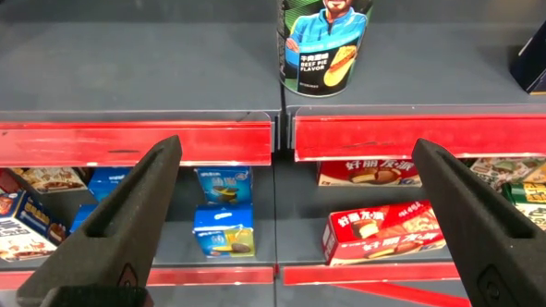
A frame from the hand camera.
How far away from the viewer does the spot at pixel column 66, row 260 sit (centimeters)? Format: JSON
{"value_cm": 6.8}
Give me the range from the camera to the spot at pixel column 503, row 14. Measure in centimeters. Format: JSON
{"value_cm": 32.2}
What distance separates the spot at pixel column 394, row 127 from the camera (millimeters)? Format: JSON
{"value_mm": 246}
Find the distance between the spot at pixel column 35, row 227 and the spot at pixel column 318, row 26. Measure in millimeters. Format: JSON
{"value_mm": 507}
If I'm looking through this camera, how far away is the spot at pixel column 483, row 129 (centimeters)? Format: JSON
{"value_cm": 24.7}
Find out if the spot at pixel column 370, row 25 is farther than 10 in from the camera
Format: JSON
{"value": true}
